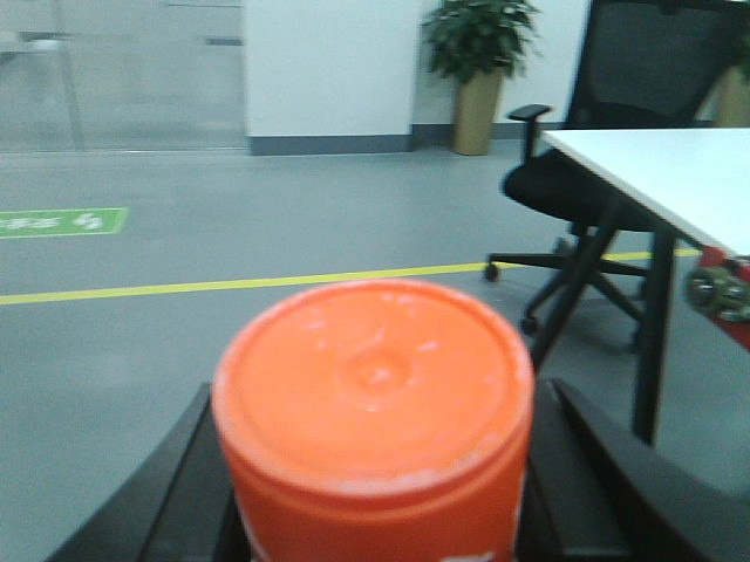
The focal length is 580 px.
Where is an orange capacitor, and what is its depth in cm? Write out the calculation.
Location: (375, 398)
Edges: (216, 420), (531, 420)
Apparent span = 531 - 216 = 315 px
True span ≈ 4.2 cm
Depth = focal length × true span / apparent span = 580 × 4.2 / 315 = 7.7 cm
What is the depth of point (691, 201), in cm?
101.4
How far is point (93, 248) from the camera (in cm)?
248.1
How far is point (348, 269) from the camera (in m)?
2.47
